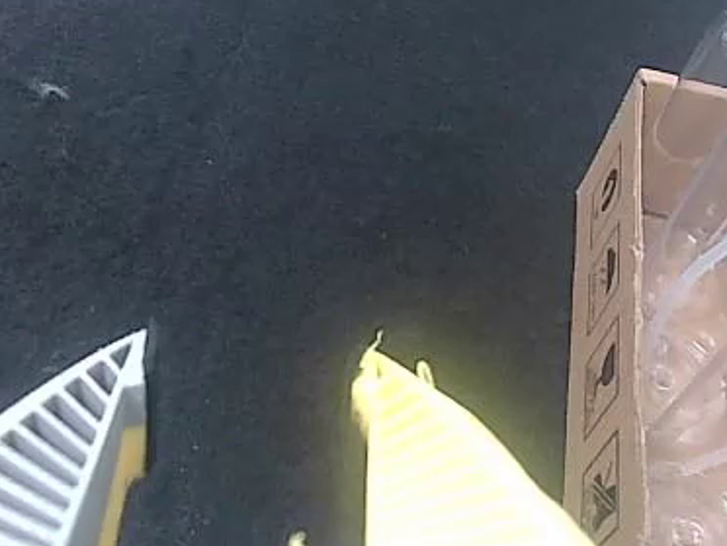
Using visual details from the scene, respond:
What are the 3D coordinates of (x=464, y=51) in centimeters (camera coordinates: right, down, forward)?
(4.0, -8.7, 35.2)

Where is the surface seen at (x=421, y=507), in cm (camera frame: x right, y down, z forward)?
(0.6, 2.5, 10.2)

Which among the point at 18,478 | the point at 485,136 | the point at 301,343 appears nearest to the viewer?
the point at 18,478

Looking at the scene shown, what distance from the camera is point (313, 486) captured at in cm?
23.3

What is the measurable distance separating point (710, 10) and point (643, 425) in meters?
0.262

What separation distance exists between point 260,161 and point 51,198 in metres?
0.070

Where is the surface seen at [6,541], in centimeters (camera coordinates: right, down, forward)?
(-3.5, 2.7, 8.8)

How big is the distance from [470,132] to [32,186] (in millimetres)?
154

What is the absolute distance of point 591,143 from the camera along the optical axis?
333 mm

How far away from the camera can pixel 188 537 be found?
0.219 m

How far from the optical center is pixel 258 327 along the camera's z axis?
25.7 centimetres

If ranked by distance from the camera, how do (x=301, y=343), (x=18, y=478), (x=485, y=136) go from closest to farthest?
(x=18, y=478), (x=301, y=343), (x=485, y=136)

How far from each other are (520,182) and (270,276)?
0.098m

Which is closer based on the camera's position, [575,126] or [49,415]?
[49,415]

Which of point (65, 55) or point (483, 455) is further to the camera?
point (65, 55)

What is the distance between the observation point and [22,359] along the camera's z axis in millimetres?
235

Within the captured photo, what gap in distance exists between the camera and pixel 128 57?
31.3 cm

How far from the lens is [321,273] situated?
0.273 m

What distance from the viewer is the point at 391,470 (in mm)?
109

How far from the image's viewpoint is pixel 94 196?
0.273m

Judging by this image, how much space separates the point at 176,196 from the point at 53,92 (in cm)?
6.3

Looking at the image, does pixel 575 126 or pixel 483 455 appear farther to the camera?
pixel 575 126

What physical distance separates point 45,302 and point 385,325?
0.099 meters
